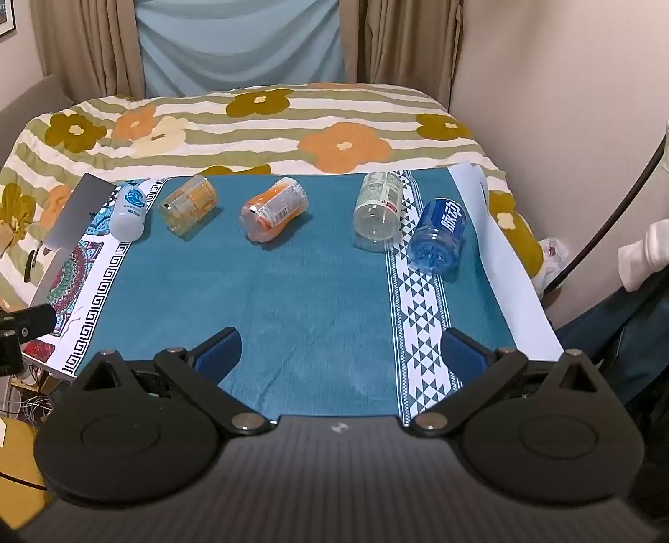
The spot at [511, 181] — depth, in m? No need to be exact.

0.99 m.

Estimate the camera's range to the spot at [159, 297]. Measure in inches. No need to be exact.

14 in.

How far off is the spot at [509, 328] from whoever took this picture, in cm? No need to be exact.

29 cm.

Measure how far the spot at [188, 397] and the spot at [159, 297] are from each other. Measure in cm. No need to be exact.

36 cm.

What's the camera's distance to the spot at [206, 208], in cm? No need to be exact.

44 cm.

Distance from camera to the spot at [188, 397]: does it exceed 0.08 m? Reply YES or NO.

NO.

